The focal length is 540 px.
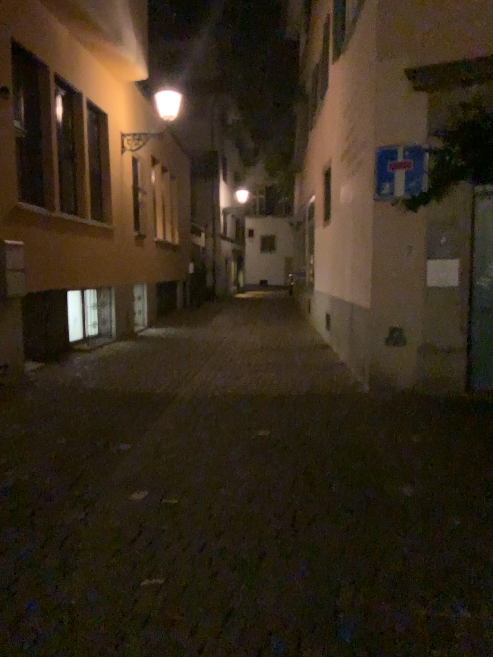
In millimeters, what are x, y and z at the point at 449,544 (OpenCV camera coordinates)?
(1036, 1133, 2740)

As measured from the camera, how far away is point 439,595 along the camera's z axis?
7.73 feet

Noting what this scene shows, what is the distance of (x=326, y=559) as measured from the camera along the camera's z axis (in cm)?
265

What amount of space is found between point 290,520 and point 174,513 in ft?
2.21

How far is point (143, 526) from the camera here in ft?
9.84

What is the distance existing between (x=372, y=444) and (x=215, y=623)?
2276 mm

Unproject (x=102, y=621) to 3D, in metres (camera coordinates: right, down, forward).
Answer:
(-0.59, 1.24, 2.22)

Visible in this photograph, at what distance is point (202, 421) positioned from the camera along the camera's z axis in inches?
193

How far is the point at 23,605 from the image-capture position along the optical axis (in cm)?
232

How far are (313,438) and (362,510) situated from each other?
4.04 ft

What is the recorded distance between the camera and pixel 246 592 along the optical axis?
2398mm

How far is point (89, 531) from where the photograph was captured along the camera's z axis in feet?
9.66

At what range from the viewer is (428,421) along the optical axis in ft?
15.2

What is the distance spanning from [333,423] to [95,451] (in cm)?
201

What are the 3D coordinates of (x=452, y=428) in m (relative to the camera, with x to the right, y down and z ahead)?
(1.69, 0.88, 4.42)

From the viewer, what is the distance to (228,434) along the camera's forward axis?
4.52 meters
